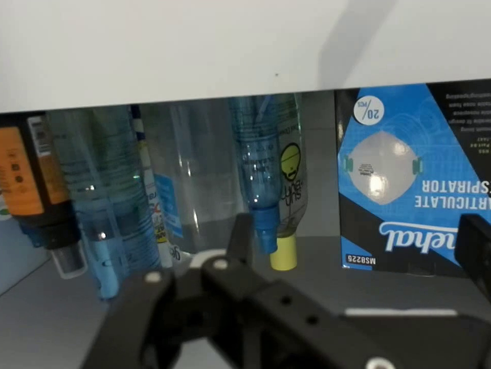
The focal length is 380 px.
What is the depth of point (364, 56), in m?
0.17
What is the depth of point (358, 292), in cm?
40.0
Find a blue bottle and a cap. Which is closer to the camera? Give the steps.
Blue bottle: pixel (254, 109), depth ≈ 25.9 cm
Cap: pixel (282, 263), depth ≈ 36.7 cm
Compare the depths: 25.9 < 36.7
Closer: blue bottle
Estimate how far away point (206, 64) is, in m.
0.18
